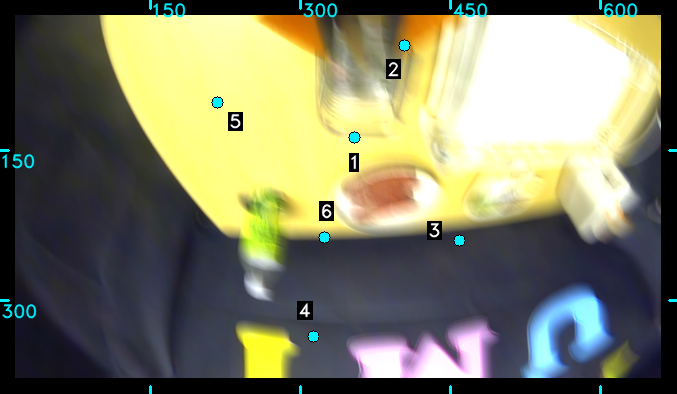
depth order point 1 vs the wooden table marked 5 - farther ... point 1
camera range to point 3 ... 63.7 centimetres
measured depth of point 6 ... 70.1 centimetres
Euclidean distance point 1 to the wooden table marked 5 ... 19.1 centimetres
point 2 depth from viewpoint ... 10.8 centimetres
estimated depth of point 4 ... 54.7 centimetres
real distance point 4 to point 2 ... 67.0 centimetres
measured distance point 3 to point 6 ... 37.3 centimetres
